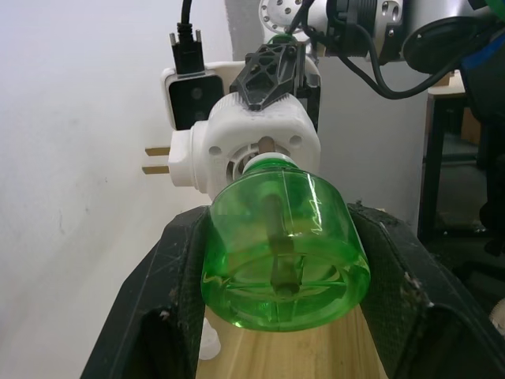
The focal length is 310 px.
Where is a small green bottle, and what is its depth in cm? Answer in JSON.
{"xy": [286, 264], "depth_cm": 7.3}
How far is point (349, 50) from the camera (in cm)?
27.6
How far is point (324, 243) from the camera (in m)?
0.070
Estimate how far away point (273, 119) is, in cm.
12.4
